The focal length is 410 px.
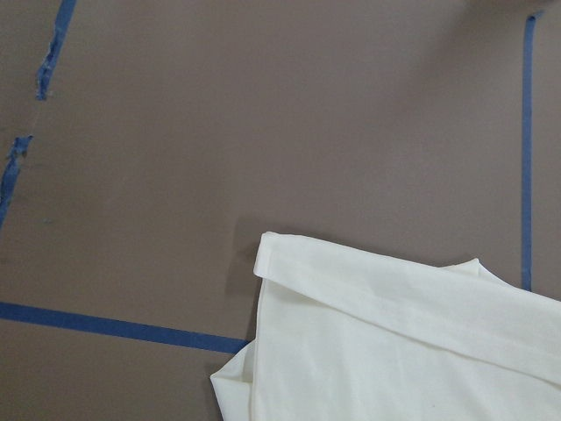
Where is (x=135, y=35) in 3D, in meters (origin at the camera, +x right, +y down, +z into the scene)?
(-0.110, -0.134, 0.308)

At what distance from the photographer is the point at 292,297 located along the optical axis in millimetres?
281

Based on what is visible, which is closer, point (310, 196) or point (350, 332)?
point (350, 332)

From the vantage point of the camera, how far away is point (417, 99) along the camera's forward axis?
1.147ft

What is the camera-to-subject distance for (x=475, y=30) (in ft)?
1.248

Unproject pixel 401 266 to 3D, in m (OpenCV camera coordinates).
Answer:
(0.087, 0.038, 0.294)

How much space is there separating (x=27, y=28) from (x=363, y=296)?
0.307 m

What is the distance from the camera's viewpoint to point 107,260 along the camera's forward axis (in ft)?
0.887

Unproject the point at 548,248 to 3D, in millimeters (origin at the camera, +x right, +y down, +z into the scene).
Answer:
(227, 30, 346)

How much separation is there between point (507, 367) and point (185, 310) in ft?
0.799

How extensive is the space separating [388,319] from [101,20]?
0.305 m

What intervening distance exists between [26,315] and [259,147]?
0.191 metres

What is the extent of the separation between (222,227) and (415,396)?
18.0 centimetres

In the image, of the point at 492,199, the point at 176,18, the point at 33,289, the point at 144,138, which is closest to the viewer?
the point at 33,289

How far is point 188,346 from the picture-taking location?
26.9 centimetres

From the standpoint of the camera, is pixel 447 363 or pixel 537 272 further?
pixel 537 272

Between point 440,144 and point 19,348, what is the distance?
341mm

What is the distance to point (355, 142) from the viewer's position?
328 mm

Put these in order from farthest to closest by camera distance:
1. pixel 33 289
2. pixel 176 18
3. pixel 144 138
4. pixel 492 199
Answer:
pixel 492 199 → pixel 176 18 → pixel 144 138 → pixel 33 289

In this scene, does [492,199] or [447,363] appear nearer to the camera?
[447,363]

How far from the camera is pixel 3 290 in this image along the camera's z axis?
254 millimetres

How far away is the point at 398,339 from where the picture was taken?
290mm

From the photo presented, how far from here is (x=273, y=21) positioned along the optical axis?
1.104 ft
